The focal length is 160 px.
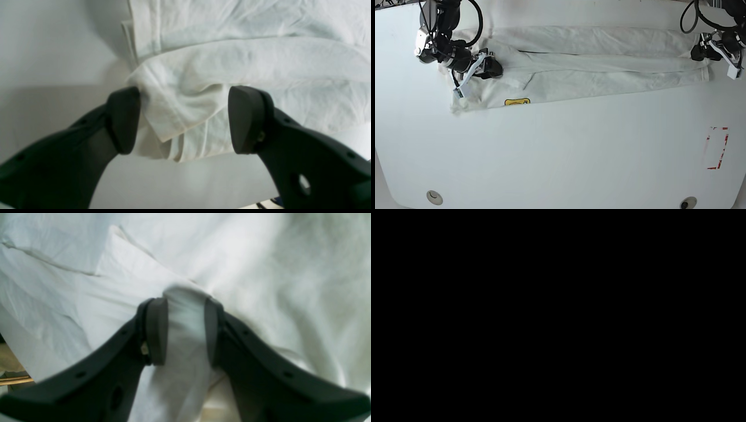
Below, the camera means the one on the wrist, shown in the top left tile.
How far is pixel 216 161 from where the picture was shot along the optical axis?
0.17 meters

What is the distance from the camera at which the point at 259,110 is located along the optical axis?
0.07m

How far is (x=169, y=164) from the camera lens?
159 mm
